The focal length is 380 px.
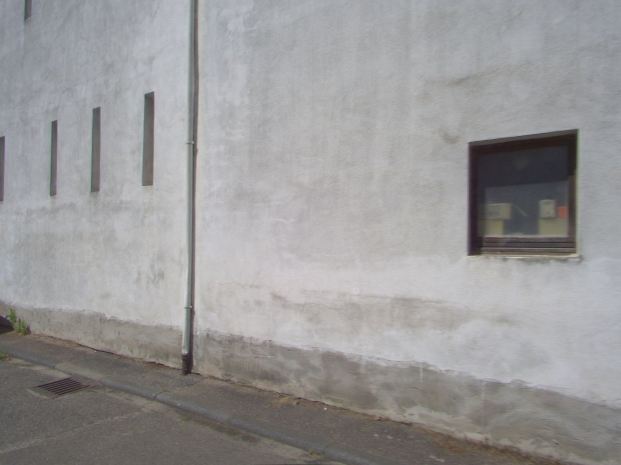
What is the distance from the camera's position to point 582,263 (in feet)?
9.12

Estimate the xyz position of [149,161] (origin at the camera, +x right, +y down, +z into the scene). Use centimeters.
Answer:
(-226, -97, 528)

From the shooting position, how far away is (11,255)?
275 inches

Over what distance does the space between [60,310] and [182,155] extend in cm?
351

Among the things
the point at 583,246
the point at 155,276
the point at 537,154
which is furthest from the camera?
the point at 155,276

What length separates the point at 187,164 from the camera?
4727mm

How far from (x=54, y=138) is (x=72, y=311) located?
289 cm

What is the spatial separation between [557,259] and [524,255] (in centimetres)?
24

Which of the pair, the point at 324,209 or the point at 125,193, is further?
the point at 125,193

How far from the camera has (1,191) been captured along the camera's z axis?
7.37 m

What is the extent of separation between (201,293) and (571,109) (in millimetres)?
3959

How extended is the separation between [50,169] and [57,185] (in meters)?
0.29

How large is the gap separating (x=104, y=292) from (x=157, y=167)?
2019mm

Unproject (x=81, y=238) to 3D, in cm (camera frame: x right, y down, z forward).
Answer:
(-362, 9, 587)

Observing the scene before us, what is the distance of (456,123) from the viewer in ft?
10.7

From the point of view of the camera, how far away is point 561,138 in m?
2.98

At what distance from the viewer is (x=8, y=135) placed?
285 inches

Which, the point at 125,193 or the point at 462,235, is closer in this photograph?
the point at 462,235

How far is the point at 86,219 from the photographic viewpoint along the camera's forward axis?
19.1 feet

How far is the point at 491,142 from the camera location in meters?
3.15

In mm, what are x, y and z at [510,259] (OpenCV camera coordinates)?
(1537, 204, 2998)

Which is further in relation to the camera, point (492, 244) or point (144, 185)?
point (144, 185)

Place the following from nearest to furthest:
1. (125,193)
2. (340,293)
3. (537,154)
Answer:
(537,154)
(340,293)
(125,193)
